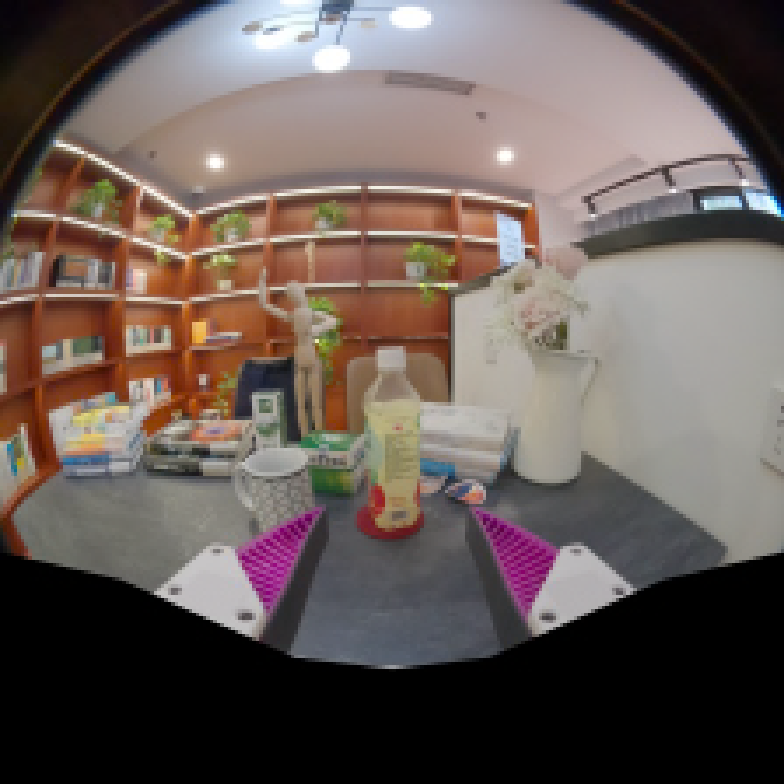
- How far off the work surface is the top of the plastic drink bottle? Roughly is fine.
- The top of the plastic drink bottle is 207 mm above the work surface.
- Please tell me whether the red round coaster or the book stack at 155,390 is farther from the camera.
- For the red round coaster versus the book stack at 155,390, the deeper object is the book stack.
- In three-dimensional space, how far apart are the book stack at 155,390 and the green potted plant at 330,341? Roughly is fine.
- distance from the book stack at 155,390 to the green potted plant at 330,341 is roughly 1522 mm
